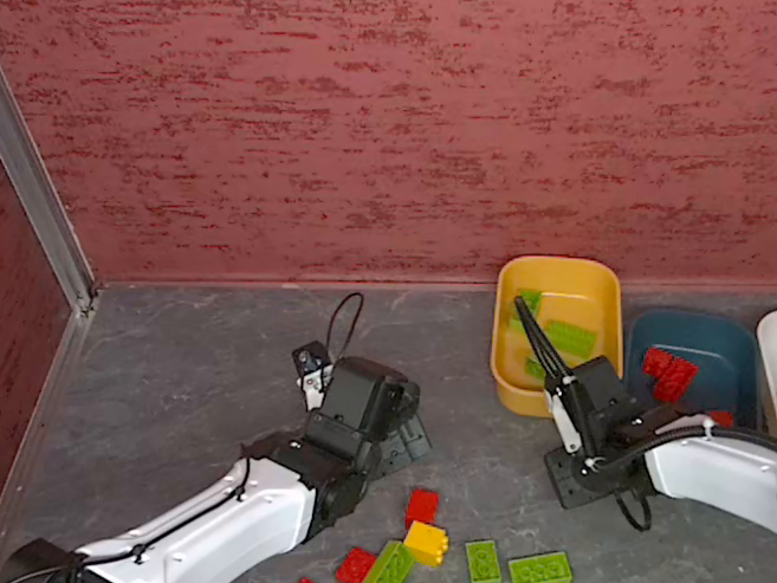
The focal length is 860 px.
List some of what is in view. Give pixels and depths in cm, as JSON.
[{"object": "small green lego brick", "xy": [484, 562], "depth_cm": 94.7}]
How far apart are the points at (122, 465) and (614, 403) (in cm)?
61.3
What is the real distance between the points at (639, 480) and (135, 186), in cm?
78.2
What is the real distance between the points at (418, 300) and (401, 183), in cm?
18.3
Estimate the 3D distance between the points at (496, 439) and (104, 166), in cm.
62.0
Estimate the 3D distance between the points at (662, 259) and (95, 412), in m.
0.81
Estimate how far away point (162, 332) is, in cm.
119.4
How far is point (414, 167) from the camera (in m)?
1.10
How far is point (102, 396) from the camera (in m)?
1.12
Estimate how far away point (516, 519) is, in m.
1.00
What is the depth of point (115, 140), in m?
1.08
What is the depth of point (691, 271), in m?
1.25
